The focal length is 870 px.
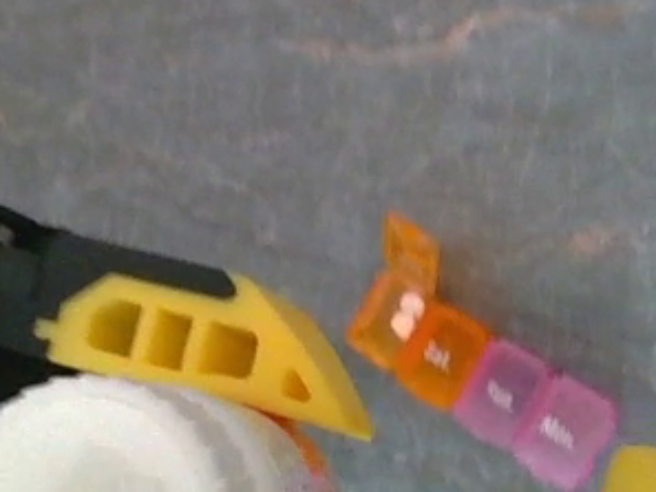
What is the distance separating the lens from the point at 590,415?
357 mm

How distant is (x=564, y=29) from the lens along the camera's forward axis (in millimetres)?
389

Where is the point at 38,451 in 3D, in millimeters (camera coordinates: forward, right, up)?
(112, -38, -27)

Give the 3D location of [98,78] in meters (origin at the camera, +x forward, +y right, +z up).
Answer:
(0.510, -0.140, 0.102)

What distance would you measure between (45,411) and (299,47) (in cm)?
35.9

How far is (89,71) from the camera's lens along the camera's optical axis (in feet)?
1.685

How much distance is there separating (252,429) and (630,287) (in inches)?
11.19

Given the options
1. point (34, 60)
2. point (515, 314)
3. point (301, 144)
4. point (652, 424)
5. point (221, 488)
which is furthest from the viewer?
point (34, 60)

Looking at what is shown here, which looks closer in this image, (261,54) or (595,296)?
(595,296)

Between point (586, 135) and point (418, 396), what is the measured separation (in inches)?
5.49

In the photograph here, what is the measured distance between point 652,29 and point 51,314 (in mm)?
301

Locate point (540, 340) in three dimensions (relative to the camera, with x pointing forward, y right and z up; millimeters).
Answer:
(388, 91, -40)

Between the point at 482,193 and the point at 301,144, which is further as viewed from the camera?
the point at 301,144

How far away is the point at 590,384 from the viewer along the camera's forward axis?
1.240ft

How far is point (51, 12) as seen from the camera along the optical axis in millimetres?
532

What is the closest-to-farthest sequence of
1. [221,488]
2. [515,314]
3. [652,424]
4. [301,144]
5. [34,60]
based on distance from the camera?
[221,488]
[652,424]
[515,314]
[301,144]
[34,60]

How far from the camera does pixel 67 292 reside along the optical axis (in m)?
0.166

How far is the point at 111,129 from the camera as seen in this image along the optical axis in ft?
1.652

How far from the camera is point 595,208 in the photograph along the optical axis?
1.247 feet

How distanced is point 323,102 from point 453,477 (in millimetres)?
190

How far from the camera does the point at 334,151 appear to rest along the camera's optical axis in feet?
1.431

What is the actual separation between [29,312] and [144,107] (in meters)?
0.341

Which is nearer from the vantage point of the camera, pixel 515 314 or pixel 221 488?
pixel 221 488
